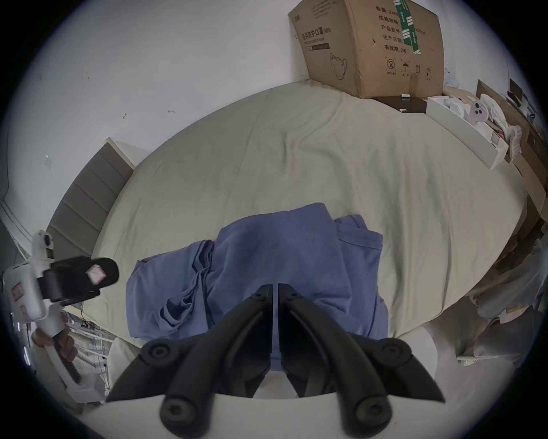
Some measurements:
Input: Estimate the distance between the camera and point (268, 237). Measure in inches. Reply in plain English.
Output: The camera's distance to point (268, 237) comes out to 7.3 inches.
Input: Estimate how far from the lens point (201, 135) is. Measure in inches. Reply in plain English.
Output: The distance between the lens and point (201, 135) is 23.9 inches.
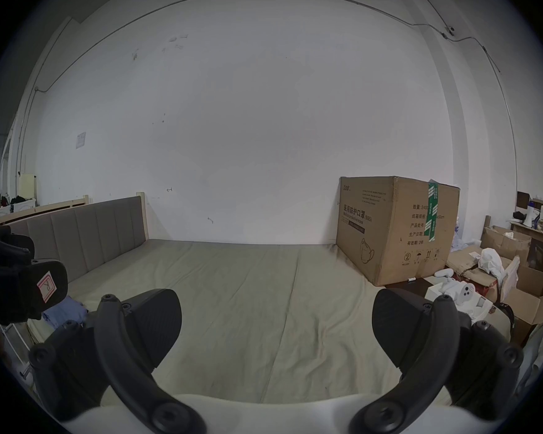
Input: Estimate the distance between the camera and point (363, 141). Measure in inches. Reply in plain English.
Output: The camera's distance to point (363, 141) comes out to 43.6 inches.
Input: Estimate how far from the lens point (375, 242) is. Measure in inches. Reply in plain English.
Output: The distance between the lens and point (375, 242) is 28.5 inches.
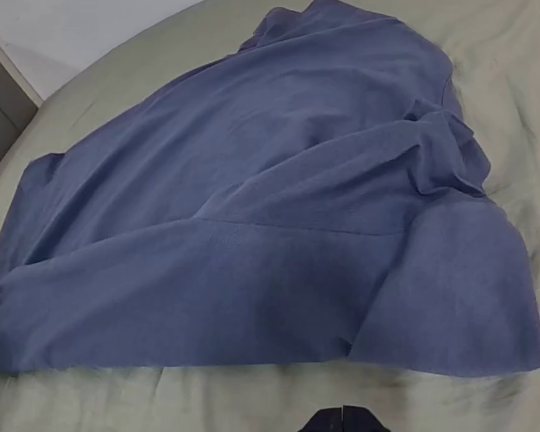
Input: Estimate the distance between the camera and point (118, 216). Measure in inches. Reply in plain English.
Output: The camera's distance to point (118, 216) comes out to 13.2 inches.
Input: Estimate how far from the lens point (441, 82) is. Measure in inches. Reply in plain English.
Output: The distance between the lens and point (441, 82) is 10.2 inches.
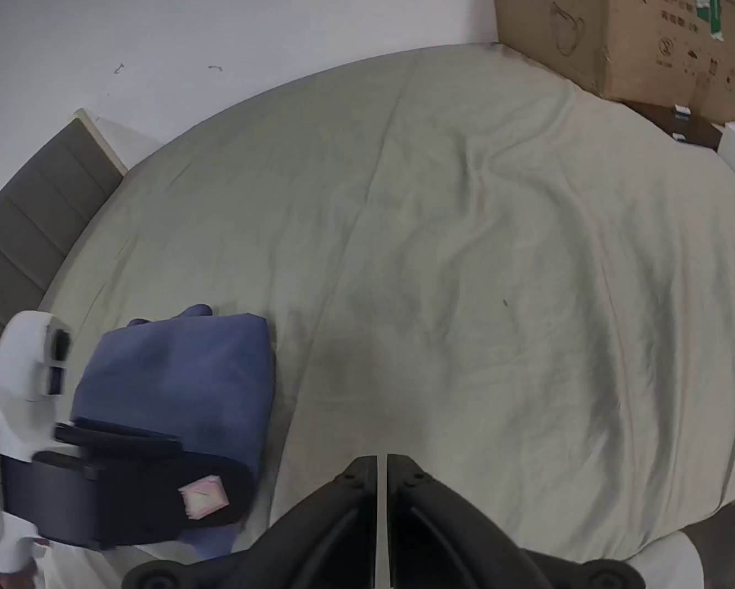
Input: Estimate the distance between the camera and point (176, 91). Measure in inches. Reply in plain English.
Output: The camera's distance to point (176, 91) comes out to 33.5 inches.
Input: Estimate how far from the lens point (164, 283) is. Measure in inches. Reply in plain English.
Output: The distance between the lens and point (164, 283) is 13.7 inches.
